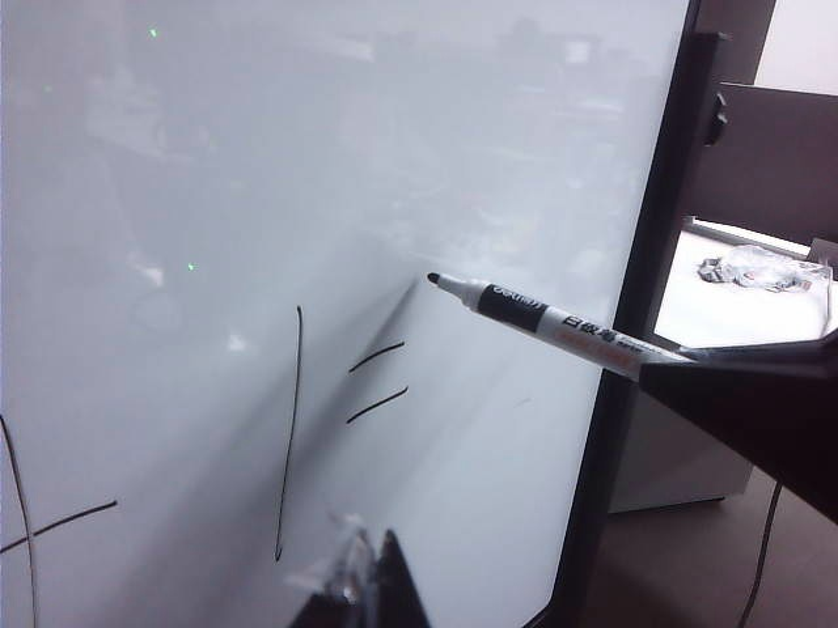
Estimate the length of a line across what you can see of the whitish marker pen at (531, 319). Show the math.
Real size: about 10.3 cm
Opposite edges: (429, 280), (646, 363)
Size in the image = sqrt((646 - 429)^2 + (363 - 280)^2) = 232 px
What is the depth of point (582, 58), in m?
0.306
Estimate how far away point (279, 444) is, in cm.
25.5
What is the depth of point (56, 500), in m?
0.197
